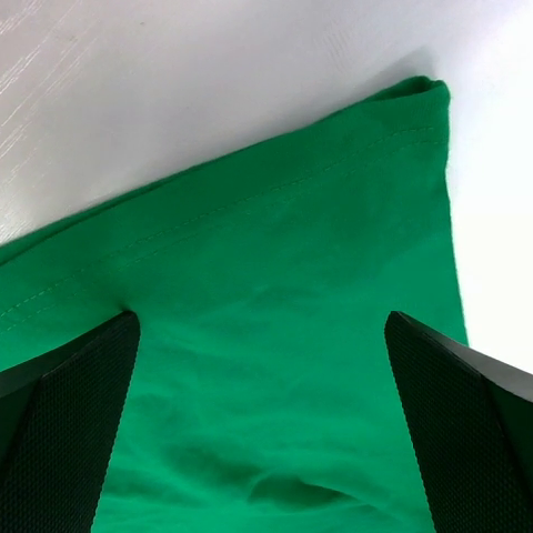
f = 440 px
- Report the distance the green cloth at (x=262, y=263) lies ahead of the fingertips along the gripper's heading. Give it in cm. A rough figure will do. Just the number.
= 1
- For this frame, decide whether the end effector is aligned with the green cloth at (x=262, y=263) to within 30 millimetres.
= Yes.
